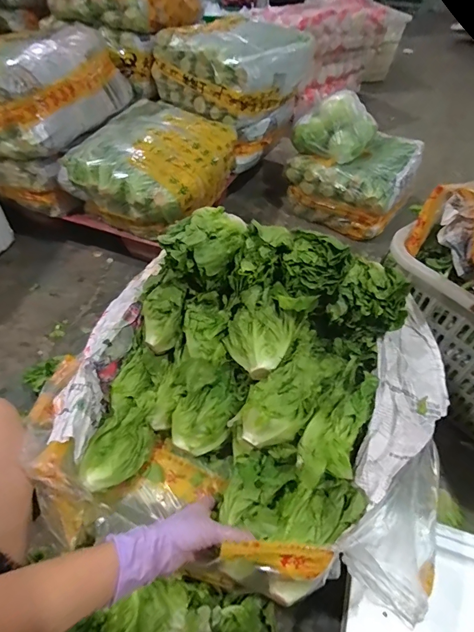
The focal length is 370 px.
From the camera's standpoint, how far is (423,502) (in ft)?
1.601

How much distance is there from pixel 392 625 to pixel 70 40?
64.13 inches

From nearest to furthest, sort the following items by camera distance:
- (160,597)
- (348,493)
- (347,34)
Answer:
1. (348,493)
2. (160,597)
3. (347,34)

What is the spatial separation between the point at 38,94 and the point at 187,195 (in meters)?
0.485

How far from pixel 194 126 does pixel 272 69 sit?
1.134ft

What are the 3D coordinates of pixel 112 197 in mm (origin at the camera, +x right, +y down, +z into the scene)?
(-357, -341, 1057)

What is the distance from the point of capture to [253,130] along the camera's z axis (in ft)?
4.490

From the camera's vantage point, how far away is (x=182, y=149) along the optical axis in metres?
1.095

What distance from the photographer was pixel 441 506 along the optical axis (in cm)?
77.1

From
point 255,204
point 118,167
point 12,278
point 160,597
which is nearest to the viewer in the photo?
point 160,597

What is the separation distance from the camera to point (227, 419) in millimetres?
587

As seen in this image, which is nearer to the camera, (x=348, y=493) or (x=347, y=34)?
(x=348, y=493)

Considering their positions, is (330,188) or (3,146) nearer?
(3,146)

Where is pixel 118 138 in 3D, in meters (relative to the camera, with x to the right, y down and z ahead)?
(-0.345, -0.519, 1.075)

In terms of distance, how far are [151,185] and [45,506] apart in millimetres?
794

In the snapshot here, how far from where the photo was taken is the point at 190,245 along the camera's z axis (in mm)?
567

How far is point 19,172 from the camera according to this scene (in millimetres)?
1099

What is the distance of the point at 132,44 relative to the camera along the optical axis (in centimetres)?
130.4

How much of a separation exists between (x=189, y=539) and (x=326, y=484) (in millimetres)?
181

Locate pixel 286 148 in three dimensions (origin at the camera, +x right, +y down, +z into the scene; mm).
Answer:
(282, -947, 2083)

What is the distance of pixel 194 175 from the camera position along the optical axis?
105.8 cm

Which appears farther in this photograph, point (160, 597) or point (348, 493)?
point (160, 597)

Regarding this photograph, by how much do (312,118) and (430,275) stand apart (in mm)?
946
